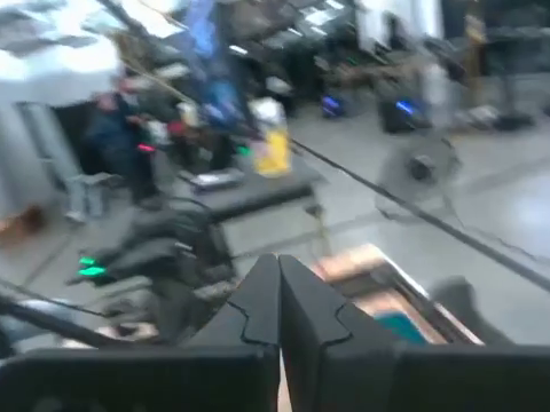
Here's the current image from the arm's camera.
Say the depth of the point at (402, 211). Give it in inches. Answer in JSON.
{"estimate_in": 107.4}
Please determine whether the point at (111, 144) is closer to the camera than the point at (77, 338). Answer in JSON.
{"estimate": false}
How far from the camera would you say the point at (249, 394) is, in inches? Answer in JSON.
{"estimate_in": 1.4}
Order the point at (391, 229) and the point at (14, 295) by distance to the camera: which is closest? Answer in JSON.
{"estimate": "point at (14, 295)"}
